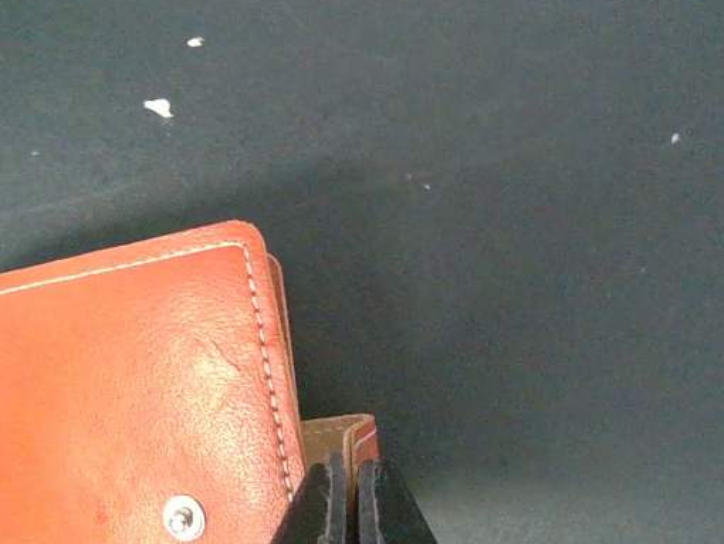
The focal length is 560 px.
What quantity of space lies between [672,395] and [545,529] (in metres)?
0.043

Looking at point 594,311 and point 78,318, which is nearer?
point 78,318

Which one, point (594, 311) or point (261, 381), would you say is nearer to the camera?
point (261, 381)

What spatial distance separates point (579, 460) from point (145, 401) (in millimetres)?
99

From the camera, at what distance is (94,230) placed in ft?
0.435

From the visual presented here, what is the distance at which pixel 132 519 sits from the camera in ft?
0.330

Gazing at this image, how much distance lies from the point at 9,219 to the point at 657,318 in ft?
0.519

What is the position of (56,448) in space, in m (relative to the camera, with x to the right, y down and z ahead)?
(-0.060, 0.035, 0.104)

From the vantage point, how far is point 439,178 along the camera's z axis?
0.439ft

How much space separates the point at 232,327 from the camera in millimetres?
97

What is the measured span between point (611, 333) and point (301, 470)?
0.265 ft

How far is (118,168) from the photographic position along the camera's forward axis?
134mm

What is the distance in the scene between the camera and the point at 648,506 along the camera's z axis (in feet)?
0.428

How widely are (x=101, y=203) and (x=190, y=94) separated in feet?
0.113

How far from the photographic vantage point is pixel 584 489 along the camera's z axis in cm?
13.0

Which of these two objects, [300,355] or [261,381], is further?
[300,355]

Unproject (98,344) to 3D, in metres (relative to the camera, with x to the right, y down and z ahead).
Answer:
(-0.050, 0.014, 0.102)

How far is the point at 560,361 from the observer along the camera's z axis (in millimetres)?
132

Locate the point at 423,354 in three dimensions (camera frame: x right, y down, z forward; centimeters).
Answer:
(1.4, 2.0, 13.2)

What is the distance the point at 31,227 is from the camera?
0.435 ft

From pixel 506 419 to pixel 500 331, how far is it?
21 mm
